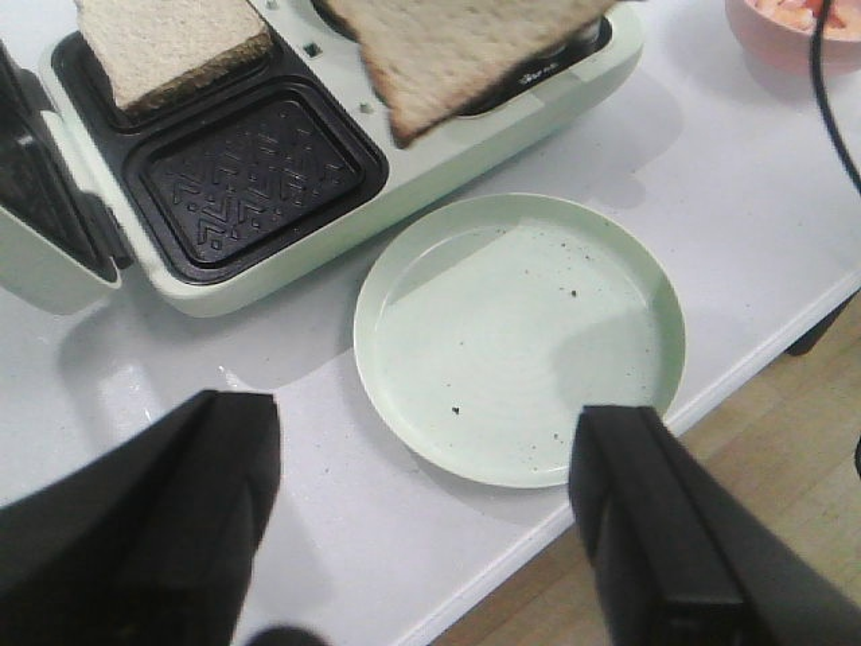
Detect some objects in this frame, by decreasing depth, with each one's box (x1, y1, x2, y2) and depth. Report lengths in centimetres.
1. pink bowl: [725, 0, 861, 75]; 44.0 cm
2. bread slice: [75, 0, 272, 113]; 41.8 cm
3. white sandwich maker: [0, 0, 643, 316]; 38.8 cm
4. light green plate: [354, 194, 685, 487]; 38.8 cm
5. bread slice: [317, 0, 615, 147]; 21.4 cm

